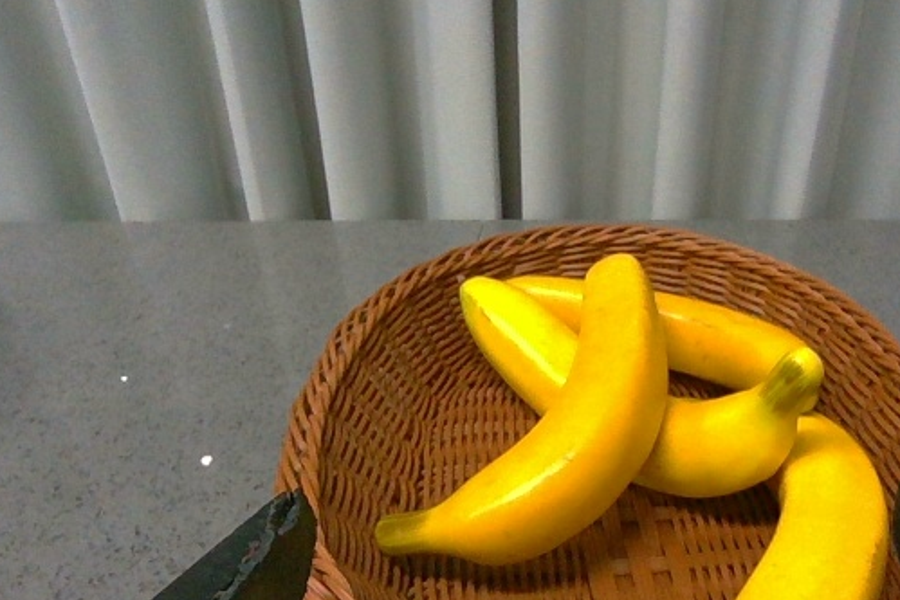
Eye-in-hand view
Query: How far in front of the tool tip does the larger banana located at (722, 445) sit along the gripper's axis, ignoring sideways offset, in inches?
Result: 5.6 inches.
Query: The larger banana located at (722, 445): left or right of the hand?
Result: Right.
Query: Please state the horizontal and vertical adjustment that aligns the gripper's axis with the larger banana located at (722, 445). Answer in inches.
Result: Right: 2.7 inches, down: 4.0 inches.
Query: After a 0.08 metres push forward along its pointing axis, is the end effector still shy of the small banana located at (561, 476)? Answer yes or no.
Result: Yes.
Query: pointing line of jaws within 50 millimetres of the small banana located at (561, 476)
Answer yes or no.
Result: No.
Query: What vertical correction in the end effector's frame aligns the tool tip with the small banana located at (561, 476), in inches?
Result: Down: 3.8 inches.
